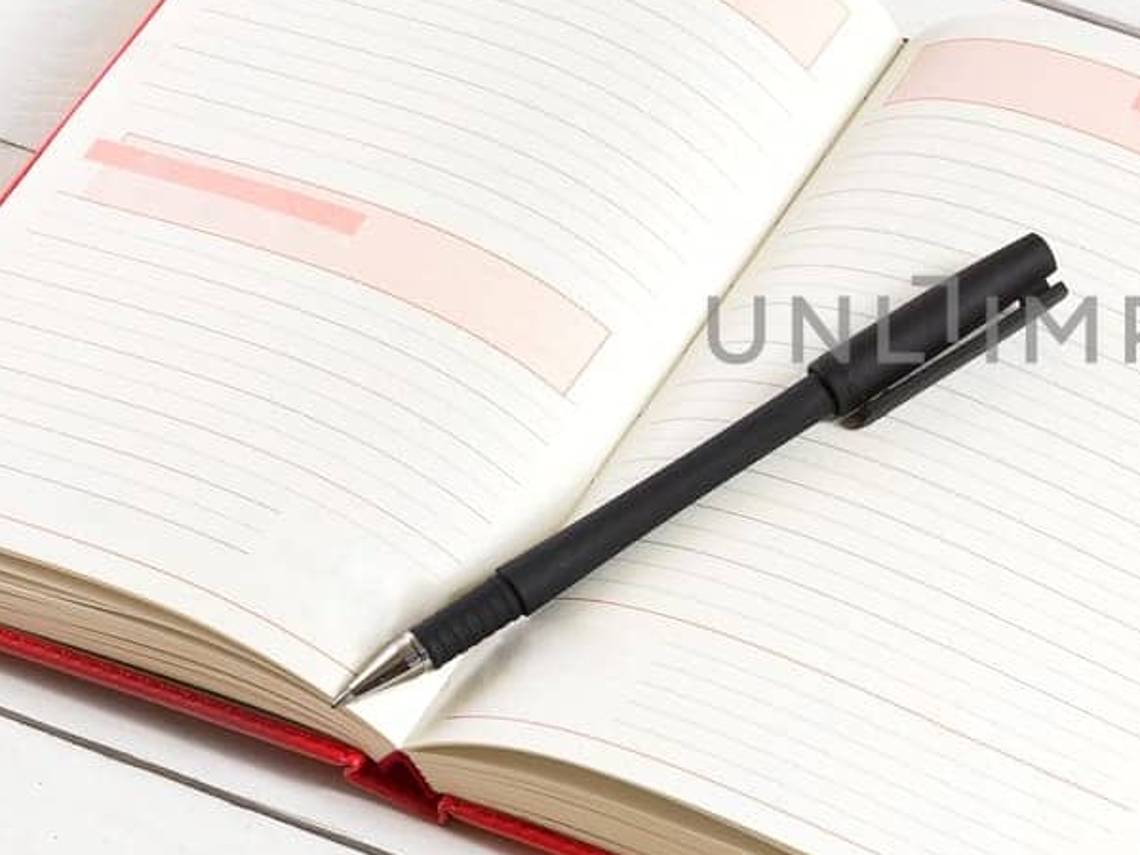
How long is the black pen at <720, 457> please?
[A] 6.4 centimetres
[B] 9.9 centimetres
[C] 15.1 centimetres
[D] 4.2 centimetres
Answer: [C]
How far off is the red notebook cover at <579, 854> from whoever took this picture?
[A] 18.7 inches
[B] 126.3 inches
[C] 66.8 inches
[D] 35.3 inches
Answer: [D]
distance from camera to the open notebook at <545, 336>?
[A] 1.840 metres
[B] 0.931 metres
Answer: [B]
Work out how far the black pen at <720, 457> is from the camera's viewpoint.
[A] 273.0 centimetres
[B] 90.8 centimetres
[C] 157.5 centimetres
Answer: [B]
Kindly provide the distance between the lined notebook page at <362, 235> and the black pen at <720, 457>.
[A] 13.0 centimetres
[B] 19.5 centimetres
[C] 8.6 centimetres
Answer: [C]
